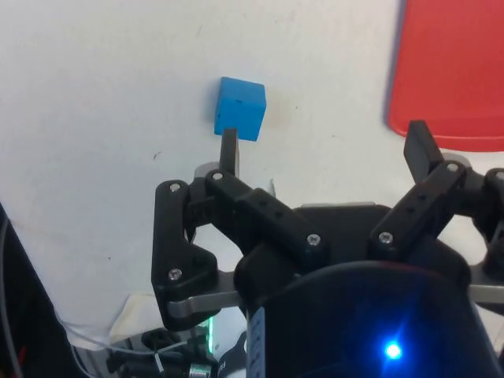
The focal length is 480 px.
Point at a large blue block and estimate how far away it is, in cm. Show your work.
Position in the image: (240, 110)
Endpoints: (217, 104), (264, 114)
Span in the image = √((264 - 217)² + (114 - 104)²) = 48 px
Physical span ≈ 5.1 cm
Distance = focal length · physical span / span in the image = 480 · 5.1 / 48 = 51.0 cm
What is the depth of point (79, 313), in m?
0.82
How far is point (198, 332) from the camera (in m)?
0.81
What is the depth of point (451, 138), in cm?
57.4
